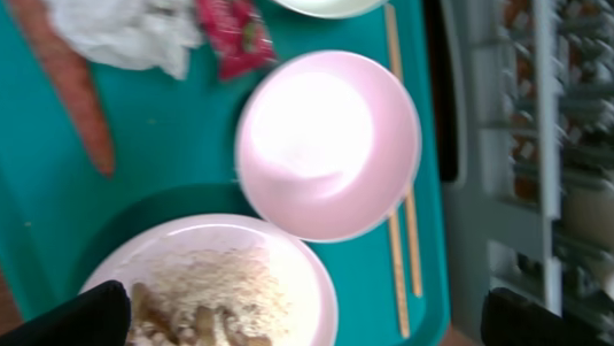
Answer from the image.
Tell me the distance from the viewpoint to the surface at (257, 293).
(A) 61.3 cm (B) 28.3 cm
B
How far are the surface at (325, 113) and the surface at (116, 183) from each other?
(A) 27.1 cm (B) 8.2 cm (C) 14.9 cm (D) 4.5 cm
C
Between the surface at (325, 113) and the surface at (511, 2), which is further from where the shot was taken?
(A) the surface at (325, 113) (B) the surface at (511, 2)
A
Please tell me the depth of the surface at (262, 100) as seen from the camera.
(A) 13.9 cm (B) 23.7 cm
B
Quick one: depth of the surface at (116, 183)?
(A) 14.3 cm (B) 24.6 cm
B
